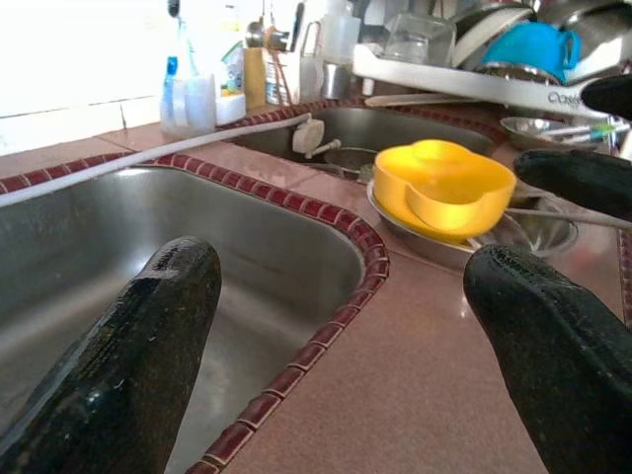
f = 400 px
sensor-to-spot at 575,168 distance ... 18 centimeters
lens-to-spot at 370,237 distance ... 33 centimeters
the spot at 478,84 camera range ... 69 centimeters
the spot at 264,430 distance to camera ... 17 centimeters
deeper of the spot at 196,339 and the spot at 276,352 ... the spot at 276,352
